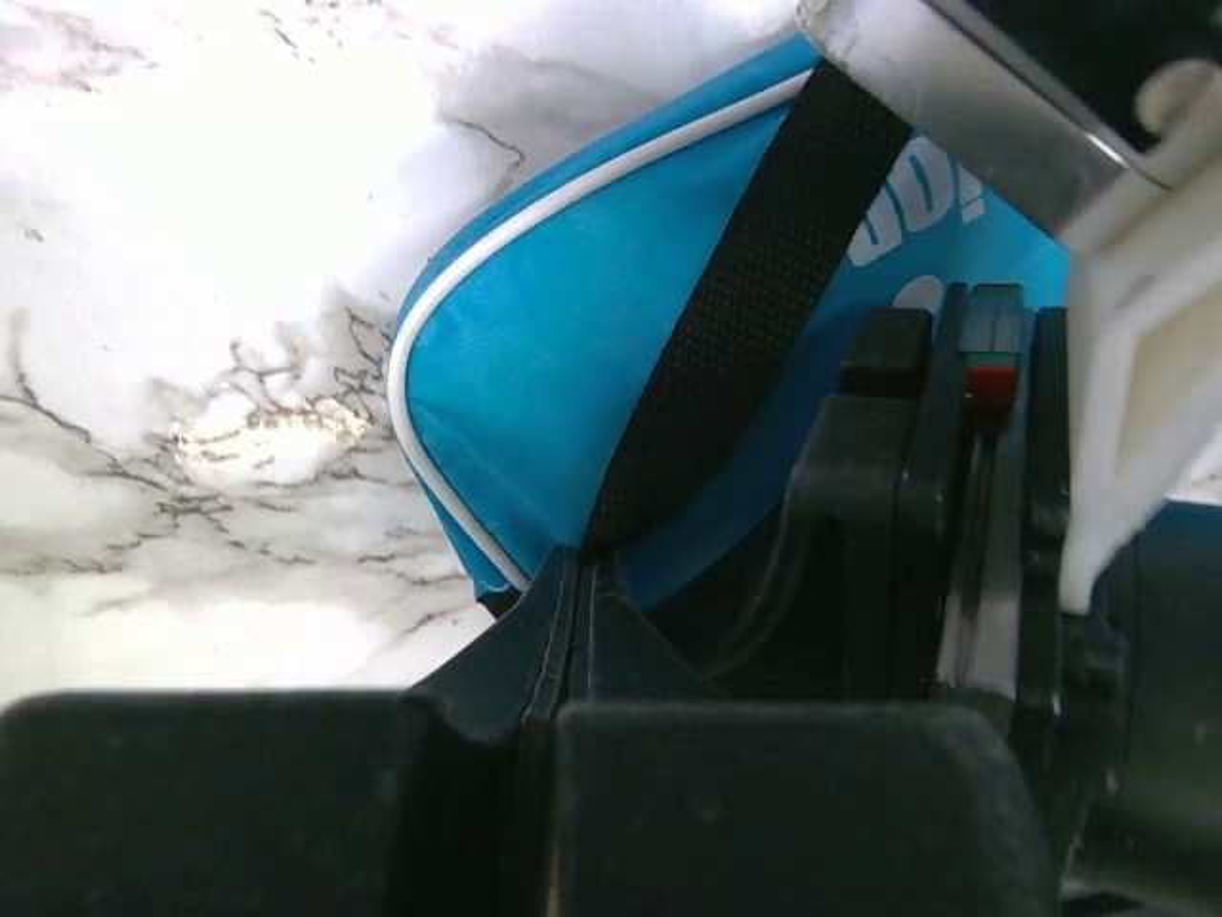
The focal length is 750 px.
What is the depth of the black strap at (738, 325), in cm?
12.6
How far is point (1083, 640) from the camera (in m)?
0.075
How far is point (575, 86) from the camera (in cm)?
14.6
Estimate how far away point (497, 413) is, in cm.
13.7
